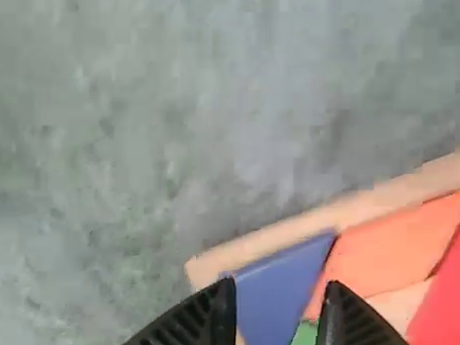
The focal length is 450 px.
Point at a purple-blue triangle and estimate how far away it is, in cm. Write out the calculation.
Pixel: (275, 287)
Edge pixels: (235, 278), (304, 308)
Size in pixels = √((304 - 235)² + (308 - 278)²) = 75 px
Real size ≈ 2.9 cm
Distance from the camera = focal length × real size / size in pixels = 450 × 2.9 / 75 = 17.4 cm
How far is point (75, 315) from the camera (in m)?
0.203
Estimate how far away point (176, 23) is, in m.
0.165
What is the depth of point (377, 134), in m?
0.163
